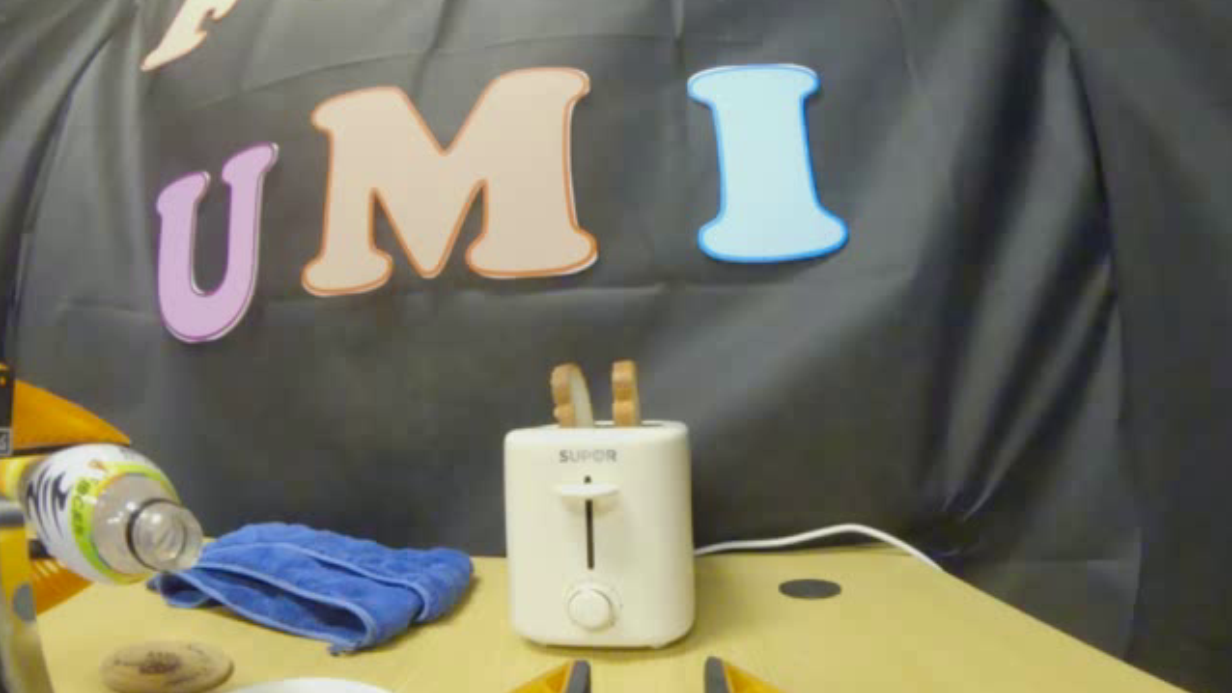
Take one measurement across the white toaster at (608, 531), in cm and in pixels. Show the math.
True size ≈ 13.3 cm
Opposite edges: (507, 535), (690, 529)
Size in the image = √((690 − 507)² + (535 − 529)²) = 183 px
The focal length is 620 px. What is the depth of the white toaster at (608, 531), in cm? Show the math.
Distance from the camera = focal length × true size / size in the image = 620 × 13.3 / 183 = 45.1 cm
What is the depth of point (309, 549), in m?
0.489
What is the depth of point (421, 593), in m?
0.480
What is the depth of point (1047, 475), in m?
0.658
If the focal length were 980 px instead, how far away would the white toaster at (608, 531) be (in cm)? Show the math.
Distance from the camera = focal length × true size / size in the image = 980 × 13.3 / 183 = 71.2 cm
